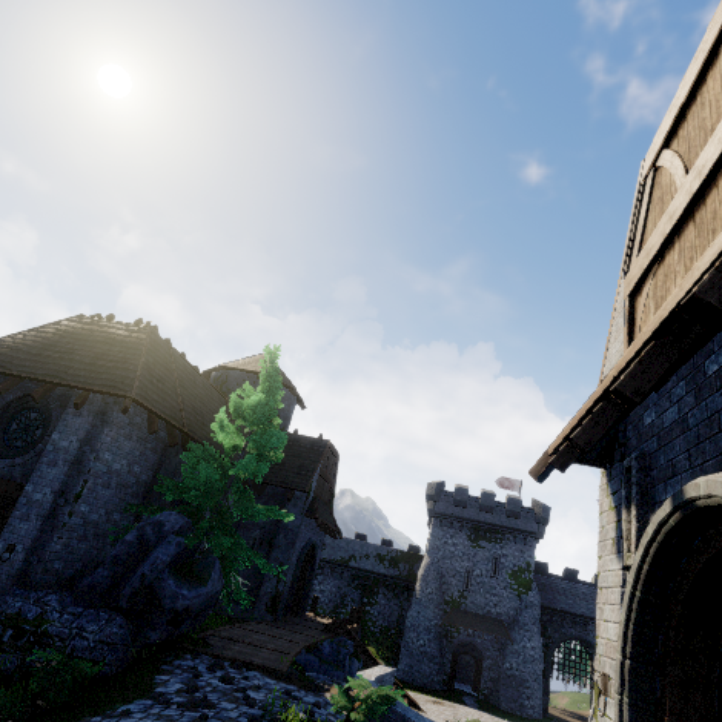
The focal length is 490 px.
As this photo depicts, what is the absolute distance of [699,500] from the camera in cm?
373

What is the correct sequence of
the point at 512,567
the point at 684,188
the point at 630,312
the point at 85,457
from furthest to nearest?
the point at 512,567, the point at 85,457, the point at 630,312, the point at 684,188

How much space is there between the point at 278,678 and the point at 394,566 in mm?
38945

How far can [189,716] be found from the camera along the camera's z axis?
902cm

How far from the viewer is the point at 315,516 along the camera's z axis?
81.4 feet

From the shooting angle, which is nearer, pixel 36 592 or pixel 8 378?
pixel 36 592

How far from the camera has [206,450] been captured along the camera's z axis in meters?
16.4

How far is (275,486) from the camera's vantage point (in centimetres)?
2518

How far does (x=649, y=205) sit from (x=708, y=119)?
164 centimetres

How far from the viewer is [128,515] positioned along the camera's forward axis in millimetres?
16302

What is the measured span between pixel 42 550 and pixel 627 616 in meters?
14.3

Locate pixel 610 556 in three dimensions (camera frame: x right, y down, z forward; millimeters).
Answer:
(3102, 2422, 6028)

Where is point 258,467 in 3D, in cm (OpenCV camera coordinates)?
(-326, 343, 1615)

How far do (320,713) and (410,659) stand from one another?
37.4 m

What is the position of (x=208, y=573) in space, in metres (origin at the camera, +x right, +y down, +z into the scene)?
(-4.16, 5.82, 13.86)

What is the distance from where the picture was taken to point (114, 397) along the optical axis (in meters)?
15.2

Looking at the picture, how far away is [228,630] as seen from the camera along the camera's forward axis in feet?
58.4

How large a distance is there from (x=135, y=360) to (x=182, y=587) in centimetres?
726

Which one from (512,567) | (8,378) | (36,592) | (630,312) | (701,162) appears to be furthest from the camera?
(512,567)

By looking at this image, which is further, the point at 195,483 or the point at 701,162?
the point at 195,483

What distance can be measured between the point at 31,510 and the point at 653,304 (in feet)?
51.1

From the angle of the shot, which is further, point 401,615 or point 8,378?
point 401,615

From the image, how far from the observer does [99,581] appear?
13.0 m
